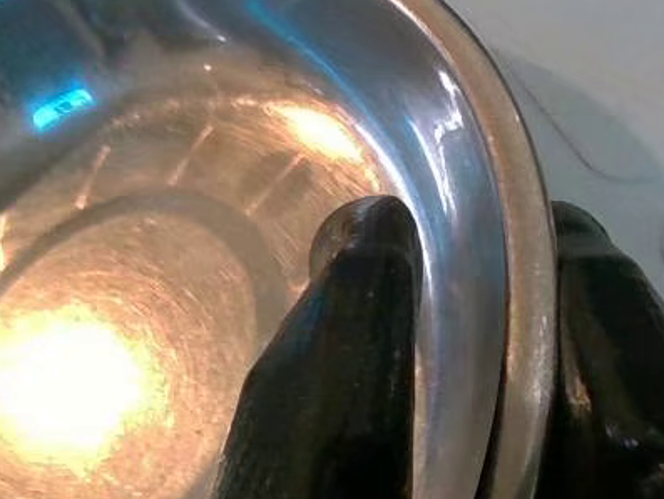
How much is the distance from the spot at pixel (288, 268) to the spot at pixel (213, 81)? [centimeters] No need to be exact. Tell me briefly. From the spot at pixel (288, 268) to the spot at pixel (213, 81) it is 5 cm.
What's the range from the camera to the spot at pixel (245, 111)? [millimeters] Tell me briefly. The spot at pixel (245, 111) lies at roughly 148 mm from the camera.
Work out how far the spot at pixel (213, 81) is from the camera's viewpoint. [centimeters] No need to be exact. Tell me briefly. From where the picture was taken, the spot at pixel (213, 81) is about 15 cm away.
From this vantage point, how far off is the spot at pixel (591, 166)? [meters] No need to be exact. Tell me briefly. The camera sees the spot at pixel (591, 166) at a depth of 0.11 m.
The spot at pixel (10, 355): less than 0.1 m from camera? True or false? false
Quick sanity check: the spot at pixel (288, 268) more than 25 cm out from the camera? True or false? false
